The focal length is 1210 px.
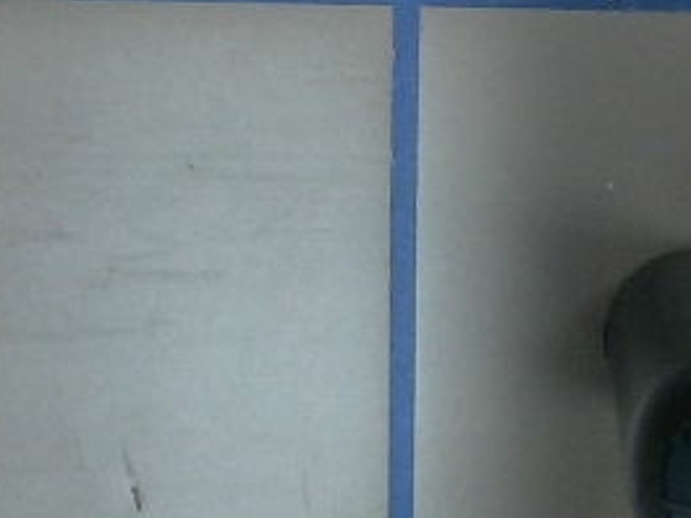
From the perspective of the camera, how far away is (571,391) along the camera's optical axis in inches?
17.86

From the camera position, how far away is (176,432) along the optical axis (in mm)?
478

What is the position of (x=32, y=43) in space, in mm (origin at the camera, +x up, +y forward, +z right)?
(78, 458, -111)

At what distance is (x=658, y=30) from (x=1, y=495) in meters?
0.308

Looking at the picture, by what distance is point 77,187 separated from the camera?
1.528ft

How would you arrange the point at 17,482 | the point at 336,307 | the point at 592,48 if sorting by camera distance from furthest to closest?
the point at 17,482 → the point at 336,307 → the point at 592,48

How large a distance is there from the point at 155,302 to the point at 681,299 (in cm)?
20.1

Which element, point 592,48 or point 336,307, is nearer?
point 592,48

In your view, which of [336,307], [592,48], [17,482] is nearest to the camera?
[592,48]

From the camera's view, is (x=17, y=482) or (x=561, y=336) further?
(x=17, y=482)

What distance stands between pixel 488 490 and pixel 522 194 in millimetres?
116

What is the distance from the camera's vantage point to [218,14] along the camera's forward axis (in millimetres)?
446

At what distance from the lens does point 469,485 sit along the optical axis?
0.466m

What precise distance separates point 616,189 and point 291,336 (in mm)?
134

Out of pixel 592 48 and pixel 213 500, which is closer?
pixel 592 48

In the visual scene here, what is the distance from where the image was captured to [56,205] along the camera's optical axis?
1.535 feet

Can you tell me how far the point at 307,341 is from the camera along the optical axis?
1.523ft

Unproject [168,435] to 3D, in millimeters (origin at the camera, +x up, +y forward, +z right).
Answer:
(-68, 479, -67)

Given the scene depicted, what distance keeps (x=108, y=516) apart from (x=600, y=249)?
218 mm

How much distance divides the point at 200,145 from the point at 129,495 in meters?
0.140

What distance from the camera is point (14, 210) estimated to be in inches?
18.53

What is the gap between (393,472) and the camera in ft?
1.539

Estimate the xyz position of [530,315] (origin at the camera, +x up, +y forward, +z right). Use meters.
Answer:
(-0.021, 0.450, 0.069)
